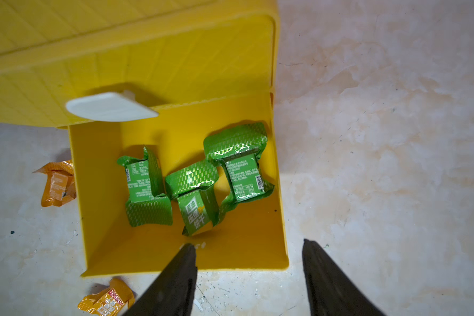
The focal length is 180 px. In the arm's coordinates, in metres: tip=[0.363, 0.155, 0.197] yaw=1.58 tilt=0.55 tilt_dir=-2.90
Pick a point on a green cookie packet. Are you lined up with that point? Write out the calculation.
Green cookie packet: at (189, 184)
Where the gripper would land: (267, 194)
Error right in the picture ≈ -0.080 m
Error up in the picture ≈ 0.023 m
Picture right, in the arm's axes = (cos(yaw), sin(yaw)) = (cos(1.58), sin(1.58)) = (-0.009, 1.000)
Picture up, in the arm's axes = (-sin(yaw), cos(yaw)) = (-1.000, -0.009)
Move = error right · picture right + error up · picture up = -0.080 · (-0.009, 1.000) + 0.023 · (-1.000, -0.009) = (-0.022, -0.080) m
New position = tip + move = (0.363, 0.155) + (-0.022, -0.080) = (0.341, 0.075) m
Length of the move = √((-0.022)² + (-0.080)²) = 0.083 m
Lined up (within 0.02 m)? 0.083 ≥ 0.02, so no
